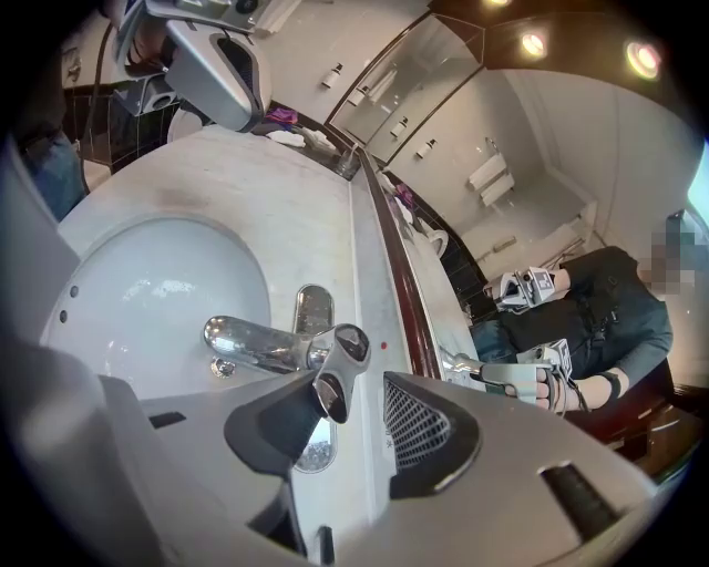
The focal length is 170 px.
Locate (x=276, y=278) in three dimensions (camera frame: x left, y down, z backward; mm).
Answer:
(130, -13, -258)

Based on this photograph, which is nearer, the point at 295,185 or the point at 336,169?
the point at 295,185

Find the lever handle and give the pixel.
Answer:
[336,370]

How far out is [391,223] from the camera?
1.059ft

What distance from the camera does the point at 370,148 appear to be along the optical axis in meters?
1.039

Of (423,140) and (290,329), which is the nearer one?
(290,329)

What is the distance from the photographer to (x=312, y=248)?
13.44 inches

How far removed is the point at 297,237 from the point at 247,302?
0.163 metres

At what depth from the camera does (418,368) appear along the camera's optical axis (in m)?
0.177

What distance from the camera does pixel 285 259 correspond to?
286 mm

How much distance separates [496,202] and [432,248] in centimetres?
110.7

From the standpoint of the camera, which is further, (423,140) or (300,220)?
(423,140)

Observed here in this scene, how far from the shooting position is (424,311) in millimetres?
208

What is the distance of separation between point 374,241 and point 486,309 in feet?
6.839

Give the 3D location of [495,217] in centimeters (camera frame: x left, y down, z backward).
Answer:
(-139.4, -69.0, -131.5)

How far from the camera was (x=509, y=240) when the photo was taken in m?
1.184

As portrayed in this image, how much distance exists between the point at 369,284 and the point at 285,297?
156mm

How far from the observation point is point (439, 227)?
1527mm
